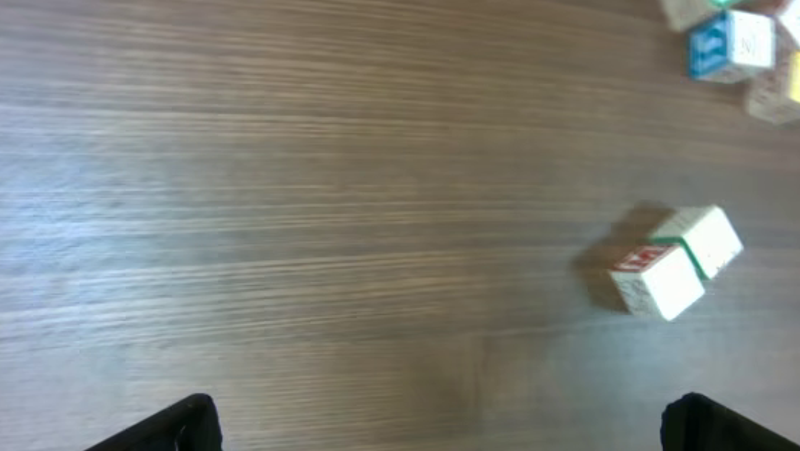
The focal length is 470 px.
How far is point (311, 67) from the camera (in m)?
0.224
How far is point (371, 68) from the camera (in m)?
0.232
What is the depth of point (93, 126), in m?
0.198
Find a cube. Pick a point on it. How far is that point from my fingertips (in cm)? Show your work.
Where the fingertips would meet: at (446, 418), depth ≈ 9.5 cm
Cube: at (656, 279), depth ≈ 24.3 cm
Forward = object depth - fingertip depth = 24.3 - 9.5 = 14.8 cm
Right of the fingertips ≈ 10.8 cm
Down from the fingertips ≈ -2.0 cm
Distance = √(forward² + right² + down²) = √(14.8² + 10.8² + (-2.0)²) = 18.4 cm
